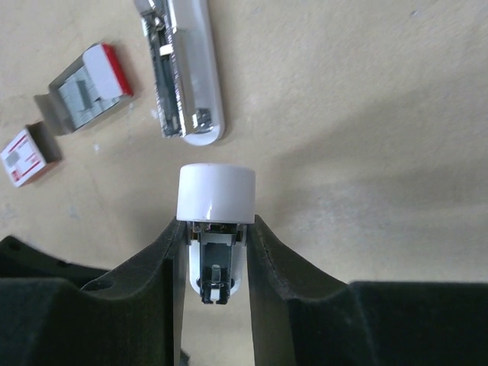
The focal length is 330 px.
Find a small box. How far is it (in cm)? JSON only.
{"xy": [30, 156], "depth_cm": 28.8}
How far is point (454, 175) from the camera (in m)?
0.145
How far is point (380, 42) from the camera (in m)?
0.142
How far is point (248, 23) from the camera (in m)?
0.169
